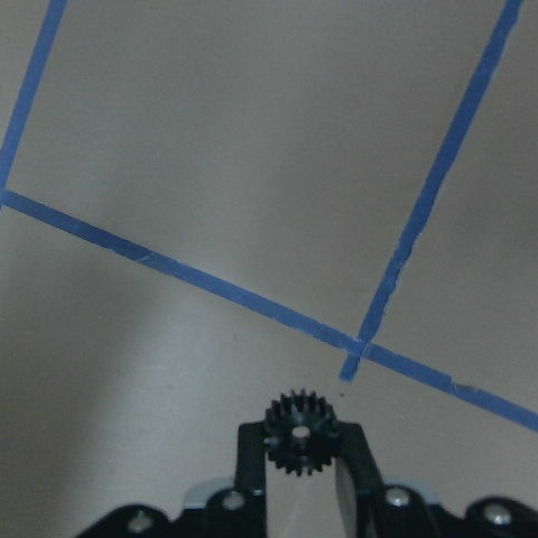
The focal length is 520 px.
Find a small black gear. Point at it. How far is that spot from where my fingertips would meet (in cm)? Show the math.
Where the fingertips would meet: pixel (299, 456), depth ≈ 16.0 cm
Small black gear: pixel (302, 436), depth ≈ 14.9 cm
Forward = object depth - fingertip depth = 14.9 - 16.0 = -1.1 cm
Right of the fingertips ≈ 0.0 cm
Down from the fingertips ≈ -1.0 cm
Total distance = √(forward² + right² + down²) = √((-1.1)² + 0.0² + (-1.0)²) = 1.5 cm
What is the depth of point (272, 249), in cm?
30.8
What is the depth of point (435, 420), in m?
0.30
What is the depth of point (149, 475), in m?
0.33
